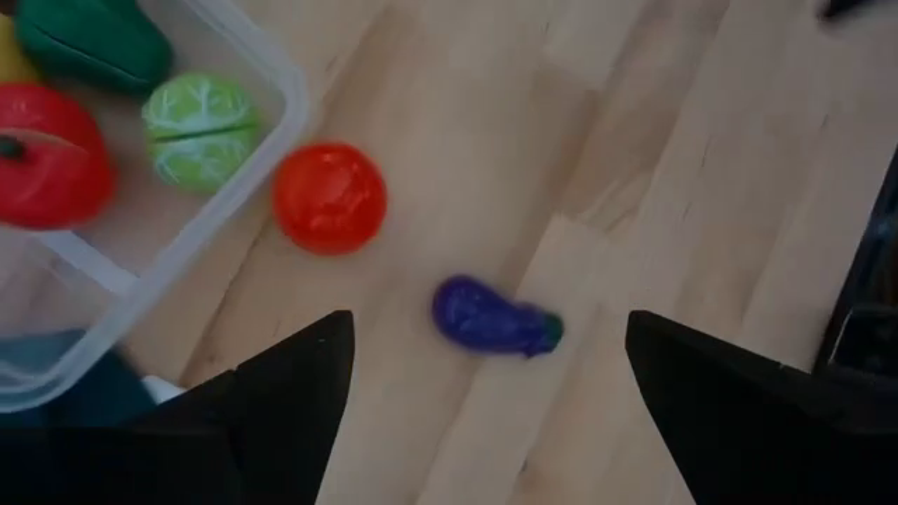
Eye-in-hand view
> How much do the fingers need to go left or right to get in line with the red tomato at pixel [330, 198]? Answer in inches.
2.5 inches left.
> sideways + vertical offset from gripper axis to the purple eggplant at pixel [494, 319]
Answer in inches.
0.4 inches right / 2.0 inches down.
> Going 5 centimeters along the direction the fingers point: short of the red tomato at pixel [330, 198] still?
Yes.
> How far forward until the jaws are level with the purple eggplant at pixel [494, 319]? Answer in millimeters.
106 millimeters.
